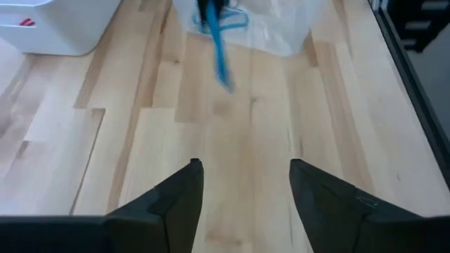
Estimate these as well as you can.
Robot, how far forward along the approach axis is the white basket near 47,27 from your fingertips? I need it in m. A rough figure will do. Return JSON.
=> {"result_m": 0.20}
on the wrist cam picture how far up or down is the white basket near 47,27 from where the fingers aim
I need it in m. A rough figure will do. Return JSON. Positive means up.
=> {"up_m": 0.08}
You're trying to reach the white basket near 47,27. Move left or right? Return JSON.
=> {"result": "left"}
